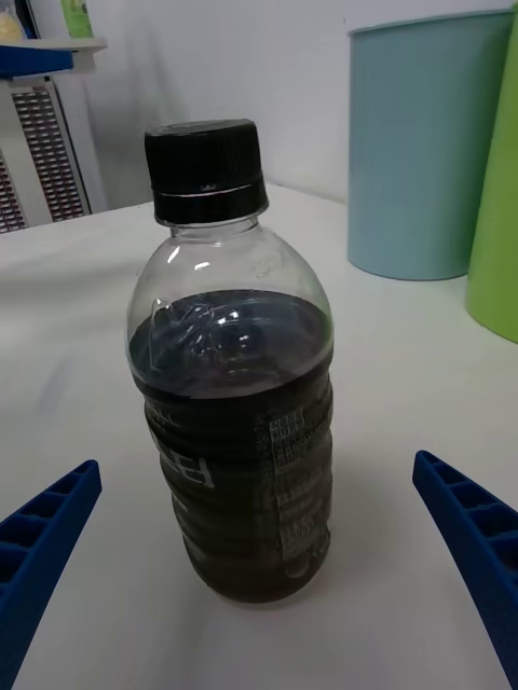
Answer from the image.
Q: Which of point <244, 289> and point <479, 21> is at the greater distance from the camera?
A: Point <479, 21> is farther.
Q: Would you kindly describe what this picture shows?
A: A clear plastic bottle of dark liquid with a black cap stands on a white surface between two blue gripper fingers, with a pale blue and a green cylindrical object behind it.
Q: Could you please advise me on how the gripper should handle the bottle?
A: Grip it gently around the middle and keep it upright, since thin plastic can squash easily.
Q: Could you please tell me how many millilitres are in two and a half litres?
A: There are 2,500 millilitres in two and a half litres.
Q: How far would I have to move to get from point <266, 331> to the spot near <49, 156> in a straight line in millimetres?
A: The distance is about 3245 millimeters.
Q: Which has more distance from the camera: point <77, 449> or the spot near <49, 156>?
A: The spot near <49, 156>.
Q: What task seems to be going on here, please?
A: Picking up a bottle
